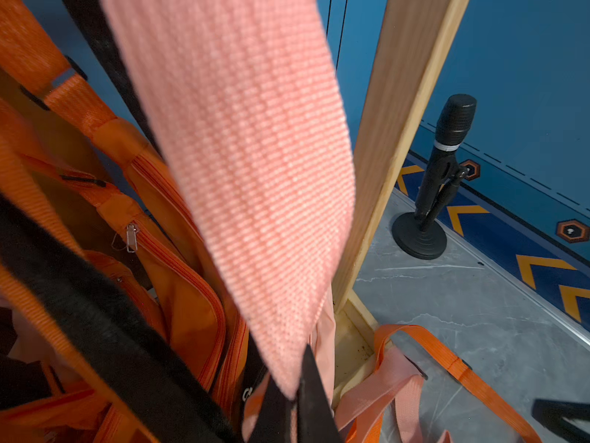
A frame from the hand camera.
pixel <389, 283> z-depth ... 49cm.
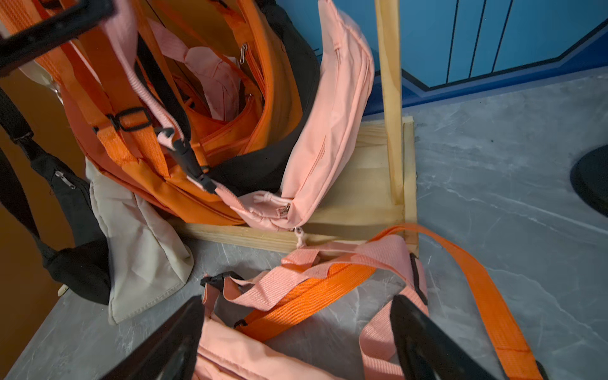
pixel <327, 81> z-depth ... 26cm.
